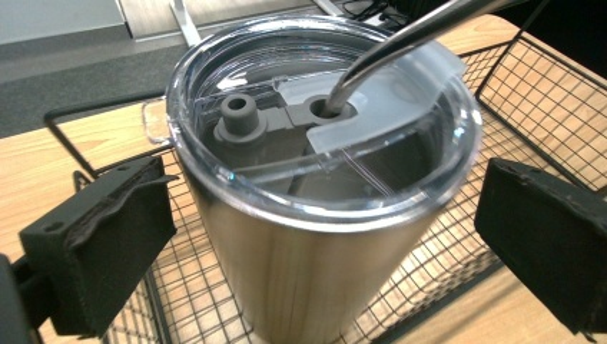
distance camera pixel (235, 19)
161.8 cm.

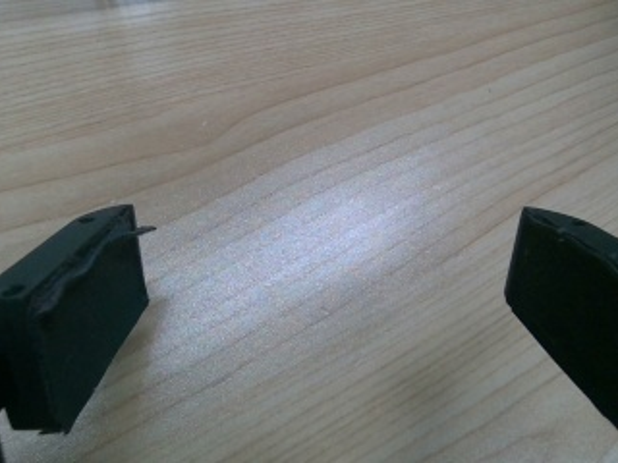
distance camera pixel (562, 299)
8.2 cm.

